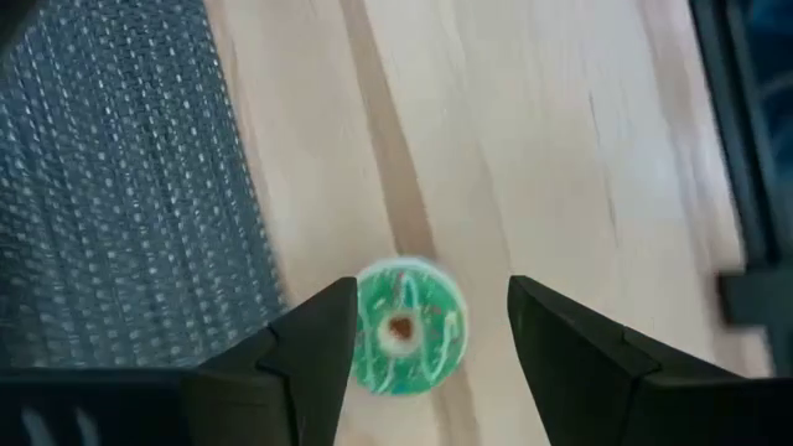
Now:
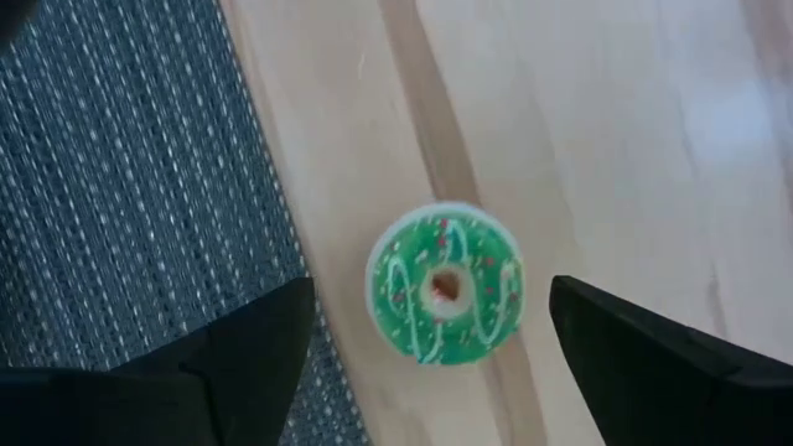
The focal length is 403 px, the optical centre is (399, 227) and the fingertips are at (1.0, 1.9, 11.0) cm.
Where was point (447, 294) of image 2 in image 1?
[401, 334]
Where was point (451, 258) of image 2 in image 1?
[404, 305]
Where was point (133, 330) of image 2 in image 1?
[128, 352]
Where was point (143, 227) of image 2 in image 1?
[144, 263]
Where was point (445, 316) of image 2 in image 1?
[398, 353]
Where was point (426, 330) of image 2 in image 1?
[380, 365]
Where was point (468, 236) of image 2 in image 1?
[419, 288]
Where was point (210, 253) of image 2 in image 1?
[201, 288]
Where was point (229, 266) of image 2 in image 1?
[217, 301]
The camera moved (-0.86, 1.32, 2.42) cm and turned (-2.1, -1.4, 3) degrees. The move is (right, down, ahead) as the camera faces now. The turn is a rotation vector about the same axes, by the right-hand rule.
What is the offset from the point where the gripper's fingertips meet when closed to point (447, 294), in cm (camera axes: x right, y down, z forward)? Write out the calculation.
Match in image 1: (401, 334)
Lens distortion: small
Corrected for the turn = (401, 334) rotated by (2.1, 1.4, -3) degrees = (416, 318)
Shift in x = 416 - 447 = -31 px
Pixels from centre = 416 - 399 = 17 px
Depth = (focal length * move right - pixels from centre * move ahead) / shift = (403 * (-0.86) - 17 * 2.42) / (-31) = (-346.58 - 41.14) / (-31) = -387.72 / (-31) = 12.5 cm
Right of the camera = (x - centre x) * depth / focal length = (447 - 399) * 12.5 / 403 = 1.5 cm
Down from the camera = (y - centre y) * depth / focal length = (294 - 227) * 12.5 / 403 = 2.1 cm
From the fingertips = (right, down, depth) - fingertips = (1.5, 2.1, 12.5) - (1.0, 1.9, 11.0) = (0.5, 0.2, 1.5) cm
Between the fingers? maybe
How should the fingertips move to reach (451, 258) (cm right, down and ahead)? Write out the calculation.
Match in image 1: (404, 305)
Lens distortion: small
Corrected for the turn = (404, 305) rotated by (2.1, 1.4, -3) degrees = (417, 289)
Shift in x = 417 - 451 = -34 px
Pixels from centre = 417 - 399 = 18 px
Depth = (focal length * move right - pixels from centre * move ahead) / shift = (403 * (-0.86) - 18 * 2.42) / (-34) = (-346.58 - 43.56) / (-34) = -390.14 / (-34) = 11.5 cm
Right of the camera = (x - centre x) * depth / focal length = (451 - 399) * 11.5 / 403 = 1.5 cm
Down from the camera = (y - centre y) * depth / focal length = (258 - 227) * 11.5 / 403 = 0.9 cm
From the fingertips = (right, down, depth) - fingertips = (1.5, 0.9, 11.5) - (1.0, 1.9, 11.0) = (0.5, -1.0, 0.5) cm
Between the fingers? maybe
